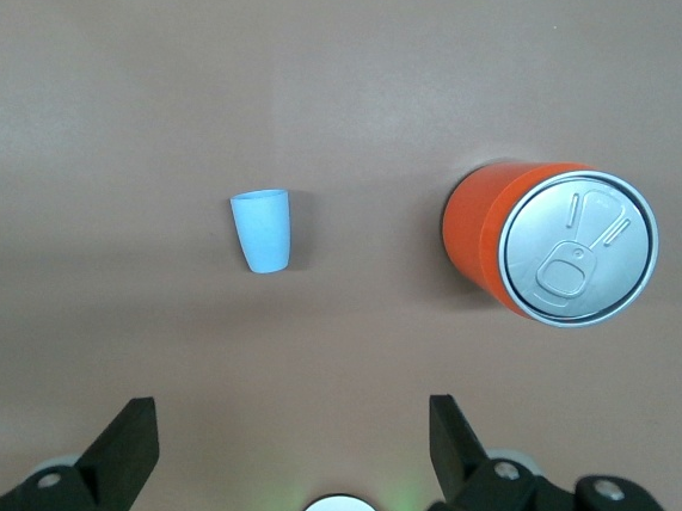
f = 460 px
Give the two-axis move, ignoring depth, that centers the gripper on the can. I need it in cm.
Right by 24.8 cm, then up by 2.0 cm
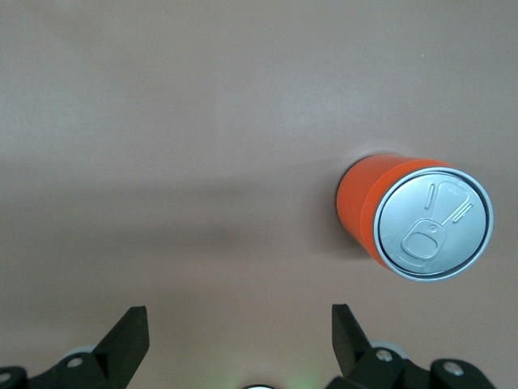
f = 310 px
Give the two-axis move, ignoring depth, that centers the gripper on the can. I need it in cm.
Right by 22.9 cm, then up by 0.6 cm
